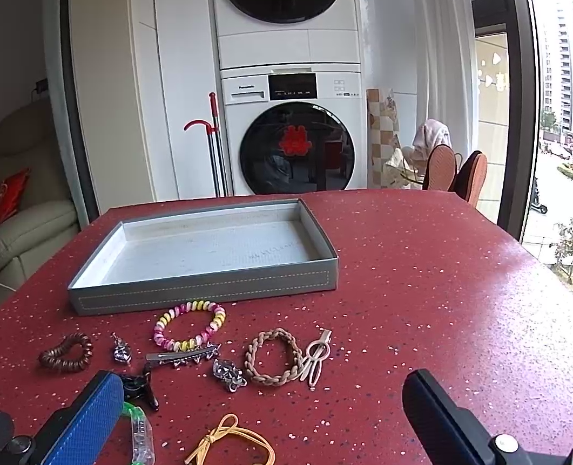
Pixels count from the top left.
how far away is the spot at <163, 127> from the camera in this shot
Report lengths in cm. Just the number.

134

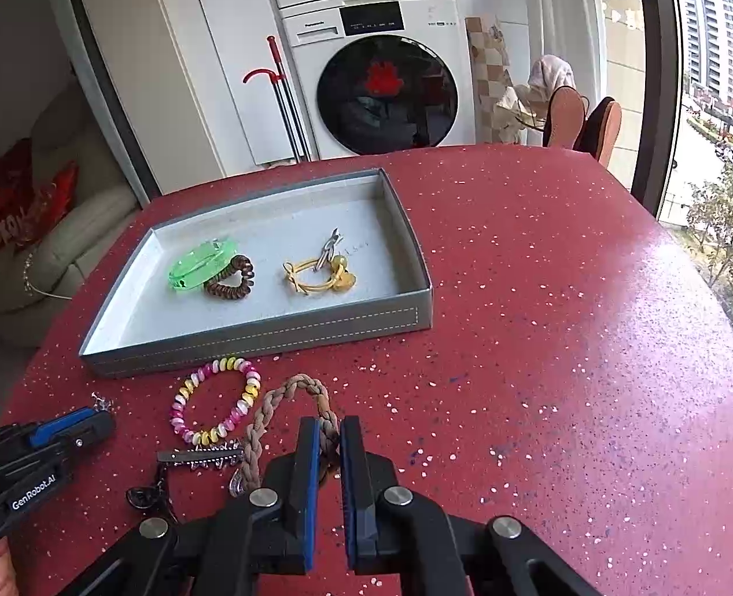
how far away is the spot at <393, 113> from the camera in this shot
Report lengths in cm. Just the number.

117

